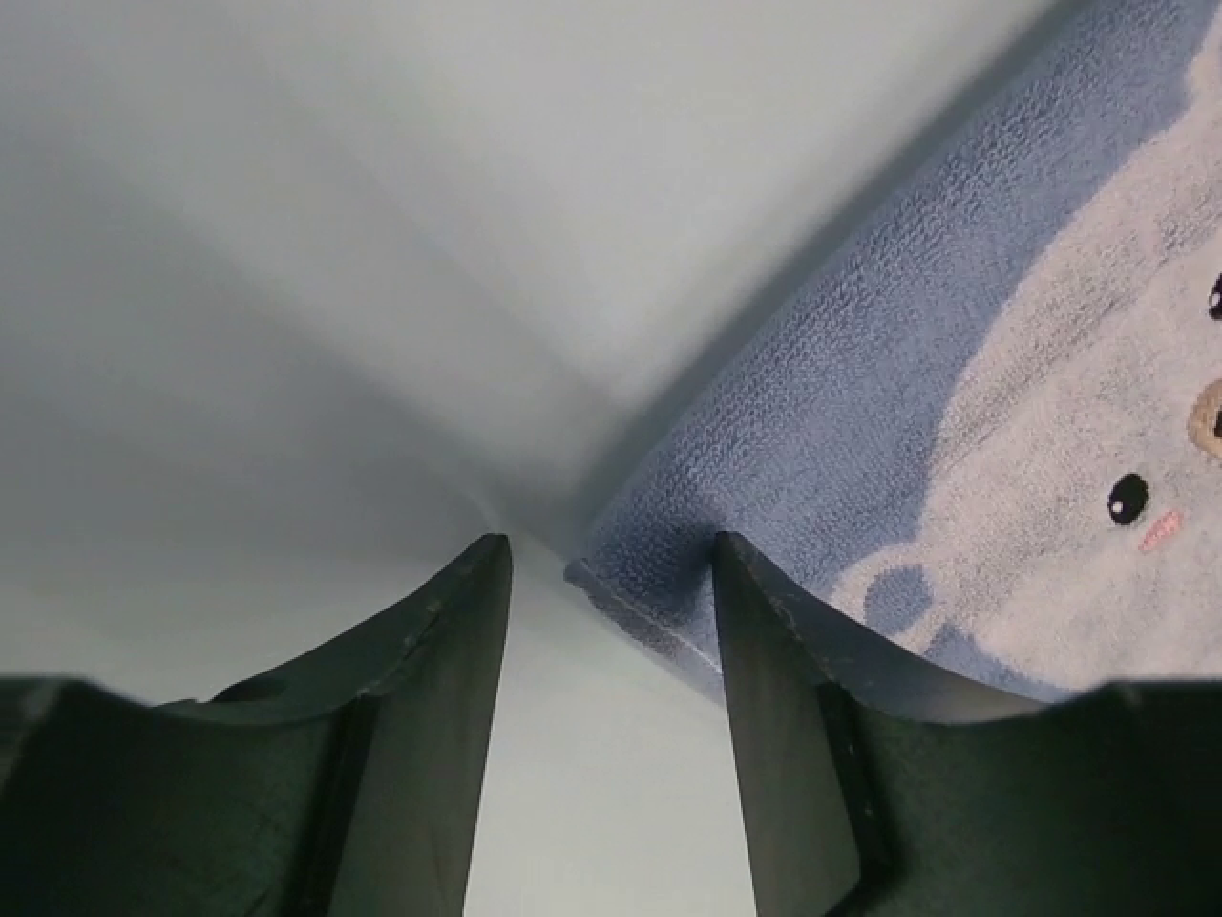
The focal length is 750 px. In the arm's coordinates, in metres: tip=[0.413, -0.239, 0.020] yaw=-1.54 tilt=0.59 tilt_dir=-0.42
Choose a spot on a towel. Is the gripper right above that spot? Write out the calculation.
Towel: at (965, 438)
Where the gripper would land: (606, 549)
Error right in the image ≈ 0.085 m
Error up in the image ≈ 0.014 m
Image right, in the arm's axes = (cos(yaw), sin(yaw)) = (cos(-1.54), sin(-1.54)) = (0.031, -1.000)
Image up, in the arm's axes = (-sin(yaw), cos(yaw)) = (1.000, 0.031)
Move = error right · image right + error up · image up = 0.085 · (0.031, -1.000) + 0.014 · (1.000, 0.031) = (0.017, -0.085) m
Goal = tip + move = (0.413, -0.239) + (0.017, -0.085) = (0.430, -0.324) m
Distance to move = √(0.017² + (-0.085)²) = 0.087 m
Lined up (within 0.02 m)? 0.087 ≥ 0.02, so no
